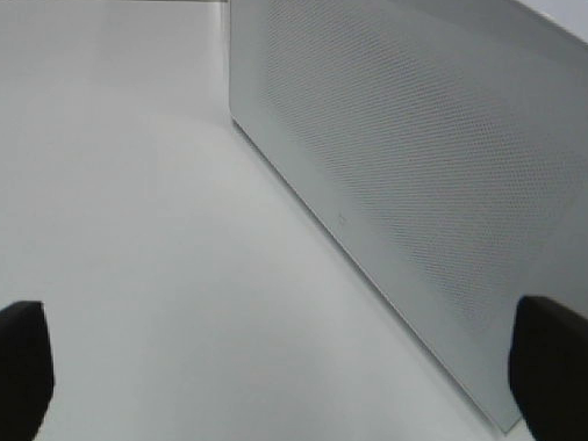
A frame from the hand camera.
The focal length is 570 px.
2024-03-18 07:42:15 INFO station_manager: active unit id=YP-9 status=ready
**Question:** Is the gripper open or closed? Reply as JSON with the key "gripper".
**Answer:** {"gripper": "open"}

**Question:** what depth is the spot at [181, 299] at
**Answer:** I'd estimate 40.8 cm.

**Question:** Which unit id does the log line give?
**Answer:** YP-9

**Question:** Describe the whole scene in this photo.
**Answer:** A plain, pale grey-white surface fills the left and middle of the view. On the right, a grey panel with a finely dotted texture and a smooth border runs diagonally from the top towards the lower right. Two black gripper fingertips show at the lower left and lower right edges.

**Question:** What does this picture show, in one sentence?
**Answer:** It shows a close view of a smooth pale surface beside a grey, finely dotted panel, with a dark gripper fingertip at each side.

